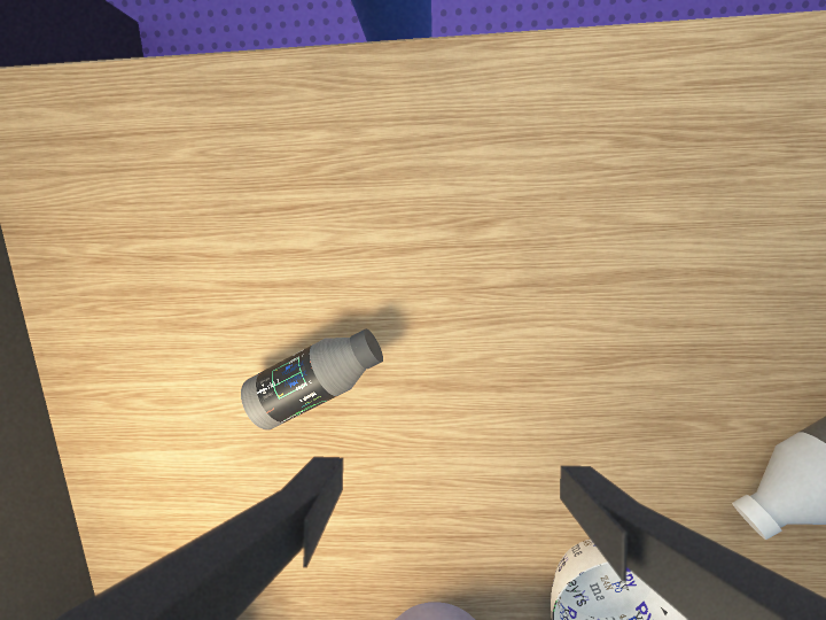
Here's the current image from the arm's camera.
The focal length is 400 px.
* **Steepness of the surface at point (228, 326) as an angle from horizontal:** 0 degrees
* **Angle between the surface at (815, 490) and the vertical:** 41 degrees
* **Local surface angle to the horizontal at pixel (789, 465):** 87 degrees
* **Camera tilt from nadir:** 13 degrees
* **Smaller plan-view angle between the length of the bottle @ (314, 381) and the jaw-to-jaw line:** 30 degrees
